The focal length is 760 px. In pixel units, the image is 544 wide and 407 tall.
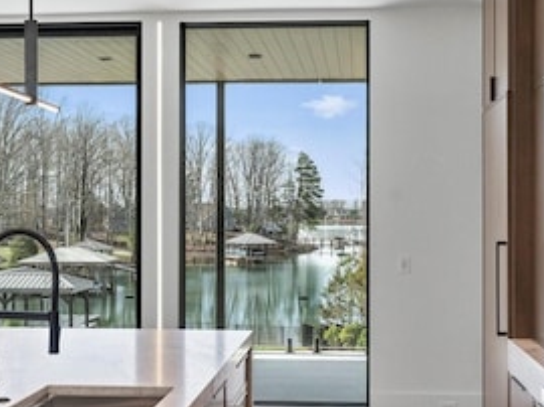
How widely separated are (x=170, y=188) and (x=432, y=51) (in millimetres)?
2060

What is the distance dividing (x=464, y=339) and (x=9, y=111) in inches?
142

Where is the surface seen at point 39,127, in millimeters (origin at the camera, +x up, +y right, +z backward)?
(538, -1659, -5583)

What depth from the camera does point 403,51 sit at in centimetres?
527

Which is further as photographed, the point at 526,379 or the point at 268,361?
the point at 268,361

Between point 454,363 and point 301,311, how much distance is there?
44.9 inches

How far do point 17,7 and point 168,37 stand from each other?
1.02m

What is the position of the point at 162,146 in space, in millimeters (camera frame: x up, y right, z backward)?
(402, -767, -5440)

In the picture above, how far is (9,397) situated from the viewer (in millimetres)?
2134

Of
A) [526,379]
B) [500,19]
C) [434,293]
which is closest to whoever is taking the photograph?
[526,379]

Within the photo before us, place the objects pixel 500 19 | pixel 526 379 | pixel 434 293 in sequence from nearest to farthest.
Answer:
1. pixel 526 379
2. pixel 500 19
3. pixel 434 293

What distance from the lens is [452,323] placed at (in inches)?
205

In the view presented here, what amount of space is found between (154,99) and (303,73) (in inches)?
42.3

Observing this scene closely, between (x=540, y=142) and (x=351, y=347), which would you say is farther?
(x=351, y=347)

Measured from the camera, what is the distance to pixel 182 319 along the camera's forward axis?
5.43 m

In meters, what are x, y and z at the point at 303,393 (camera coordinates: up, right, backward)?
(-1.37, 0.23, -5.43)

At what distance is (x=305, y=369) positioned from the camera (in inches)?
217

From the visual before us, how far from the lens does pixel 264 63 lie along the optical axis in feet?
18.0

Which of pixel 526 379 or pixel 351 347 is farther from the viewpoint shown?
pixel 351 347

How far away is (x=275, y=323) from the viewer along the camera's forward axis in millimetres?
5515

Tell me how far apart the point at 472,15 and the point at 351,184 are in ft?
4.71

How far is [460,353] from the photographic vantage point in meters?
5.19

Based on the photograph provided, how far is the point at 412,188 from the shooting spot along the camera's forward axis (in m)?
5.24
